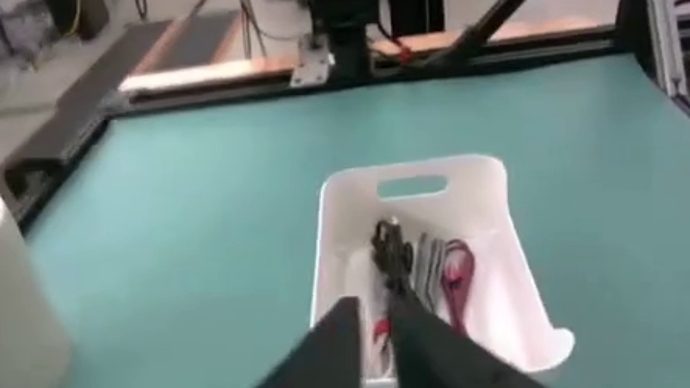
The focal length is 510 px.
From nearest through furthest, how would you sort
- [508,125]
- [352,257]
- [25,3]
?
[352,257] < [508,125] < [25,3]

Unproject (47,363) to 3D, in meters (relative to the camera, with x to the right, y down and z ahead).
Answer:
(-0.232, 0.132, 0.375)

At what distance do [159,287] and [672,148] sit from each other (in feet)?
1.710

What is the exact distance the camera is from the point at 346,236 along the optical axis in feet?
1.385

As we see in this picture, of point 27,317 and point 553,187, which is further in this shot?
point 553,187

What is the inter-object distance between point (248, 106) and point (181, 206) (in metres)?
0.239

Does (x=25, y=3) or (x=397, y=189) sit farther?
(x=25, y=3)

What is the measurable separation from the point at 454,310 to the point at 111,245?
37.3cm

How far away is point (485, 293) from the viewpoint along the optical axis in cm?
38.3

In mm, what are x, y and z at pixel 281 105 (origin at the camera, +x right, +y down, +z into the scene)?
(-94, -129, 746)

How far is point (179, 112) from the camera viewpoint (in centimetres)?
78.8

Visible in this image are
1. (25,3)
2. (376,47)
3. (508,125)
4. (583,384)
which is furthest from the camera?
(25,3)

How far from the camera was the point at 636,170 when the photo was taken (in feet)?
1.623

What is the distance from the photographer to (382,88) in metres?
0.737

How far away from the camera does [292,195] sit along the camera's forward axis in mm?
555

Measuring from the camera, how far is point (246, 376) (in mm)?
362

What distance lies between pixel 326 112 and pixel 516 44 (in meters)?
0.302

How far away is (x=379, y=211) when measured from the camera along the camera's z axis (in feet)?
1.400

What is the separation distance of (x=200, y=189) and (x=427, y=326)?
1.786 feet

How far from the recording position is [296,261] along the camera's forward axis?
46.4 cm

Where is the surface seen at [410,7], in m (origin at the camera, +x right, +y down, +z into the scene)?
(0.136, -0.389, 1.085)

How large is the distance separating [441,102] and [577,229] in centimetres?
28.9

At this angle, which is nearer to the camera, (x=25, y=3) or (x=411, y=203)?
(x=411, y=203)
